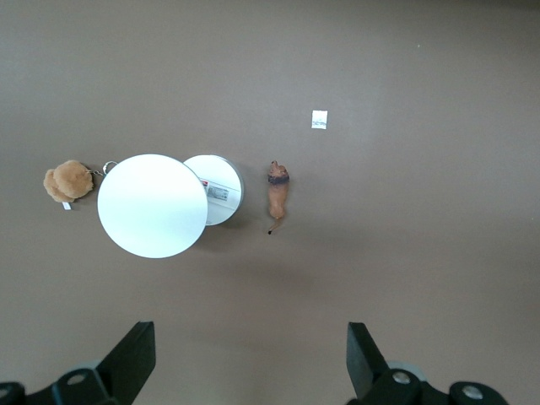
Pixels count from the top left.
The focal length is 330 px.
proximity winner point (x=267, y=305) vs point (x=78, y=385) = Point (x=78, y=385)
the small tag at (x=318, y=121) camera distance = 54.7 cm
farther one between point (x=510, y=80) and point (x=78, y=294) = Point (x=78, y=294)
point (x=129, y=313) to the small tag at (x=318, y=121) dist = 49.6 cm
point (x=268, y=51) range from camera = 53.4 cm
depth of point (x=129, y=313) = 61.7 cm
